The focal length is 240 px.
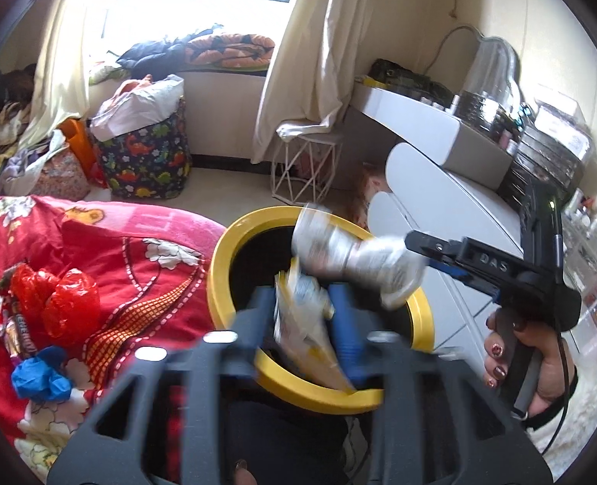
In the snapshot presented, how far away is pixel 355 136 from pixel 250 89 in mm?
681

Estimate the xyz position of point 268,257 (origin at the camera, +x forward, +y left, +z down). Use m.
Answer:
(0.317, 0.041, 0.020)

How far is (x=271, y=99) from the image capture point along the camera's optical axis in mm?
1051

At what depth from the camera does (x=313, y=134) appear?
3.465 ft

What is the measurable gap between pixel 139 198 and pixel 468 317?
4.723 ft

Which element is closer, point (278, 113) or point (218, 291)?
point (218, 291)

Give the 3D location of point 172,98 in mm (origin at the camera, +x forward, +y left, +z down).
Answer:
(850, 607, -685)

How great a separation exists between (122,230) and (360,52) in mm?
1447

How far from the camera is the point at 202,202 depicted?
1.19 meters

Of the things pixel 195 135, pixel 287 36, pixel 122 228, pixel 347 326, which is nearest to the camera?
pixel 347 326

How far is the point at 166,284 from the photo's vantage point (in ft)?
0.76

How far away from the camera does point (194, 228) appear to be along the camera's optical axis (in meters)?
0.33

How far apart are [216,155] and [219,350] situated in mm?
1535

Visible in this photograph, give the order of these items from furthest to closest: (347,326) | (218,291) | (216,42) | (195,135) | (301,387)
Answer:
(195,135) > (216,42) > (218,291) > (301,387) > (347,326)

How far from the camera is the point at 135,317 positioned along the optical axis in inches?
7.28

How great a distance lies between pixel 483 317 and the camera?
0.36 m

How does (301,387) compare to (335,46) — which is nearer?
(301,387)

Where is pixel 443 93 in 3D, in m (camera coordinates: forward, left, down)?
(0.939, -0.818, -0.835)

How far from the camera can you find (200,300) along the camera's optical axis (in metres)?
0.25

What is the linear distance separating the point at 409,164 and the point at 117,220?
75.5cm

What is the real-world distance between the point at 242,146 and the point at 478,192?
131.3cm

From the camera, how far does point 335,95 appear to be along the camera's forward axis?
987mm
